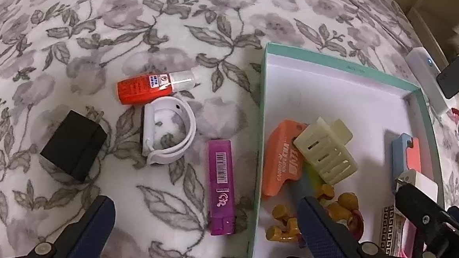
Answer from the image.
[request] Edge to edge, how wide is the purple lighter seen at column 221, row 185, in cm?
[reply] 2.0
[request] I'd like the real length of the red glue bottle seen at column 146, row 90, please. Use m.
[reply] 0.075
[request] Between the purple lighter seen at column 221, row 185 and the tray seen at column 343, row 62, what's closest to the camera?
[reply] purple lighter
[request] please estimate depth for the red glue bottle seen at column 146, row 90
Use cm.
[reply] 21.6
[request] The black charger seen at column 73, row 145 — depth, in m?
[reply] 0.182
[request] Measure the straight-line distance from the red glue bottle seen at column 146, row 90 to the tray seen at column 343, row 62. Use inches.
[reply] 8.3
